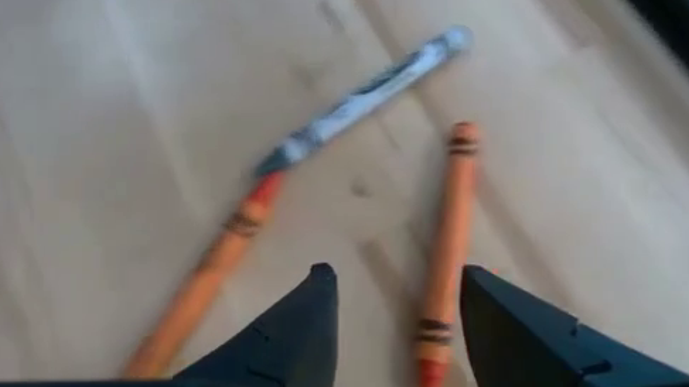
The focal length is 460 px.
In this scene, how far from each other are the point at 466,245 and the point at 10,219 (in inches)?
5.97

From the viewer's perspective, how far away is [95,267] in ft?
0.489

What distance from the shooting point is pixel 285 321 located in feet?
0.241

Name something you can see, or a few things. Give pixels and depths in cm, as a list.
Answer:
- grey crayon (362, 93): 16.2 cm

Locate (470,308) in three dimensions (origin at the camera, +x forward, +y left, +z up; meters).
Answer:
(0.094, -0.026, -0.024)

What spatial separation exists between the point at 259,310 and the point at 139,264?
0.139 ft

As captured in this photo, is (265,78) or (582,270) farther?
(265,78)

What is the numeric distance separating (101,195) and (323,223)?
76mm

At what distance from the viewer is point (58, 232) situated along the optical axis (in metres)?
0.154

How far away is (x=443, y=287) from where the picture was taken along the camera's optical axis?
0.450ft

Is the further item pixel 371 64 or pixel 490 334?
pixel 371 64

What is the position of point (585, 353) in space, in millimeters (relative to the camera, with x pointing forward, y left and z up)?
(62, -34, -23)

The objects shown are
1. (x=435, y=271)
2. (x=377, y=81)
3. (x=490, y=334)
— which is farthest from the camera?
(x=377, y=81)

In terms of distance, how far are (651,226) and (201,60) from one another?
0.170m

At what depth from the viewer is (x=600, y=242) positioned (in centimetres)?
14.7

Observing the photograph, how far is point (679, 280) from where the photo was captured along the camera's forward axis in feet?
0.464

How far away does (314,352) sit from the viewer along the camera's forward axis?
72mm

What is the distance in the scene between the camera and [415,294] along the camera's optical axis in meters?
0.143
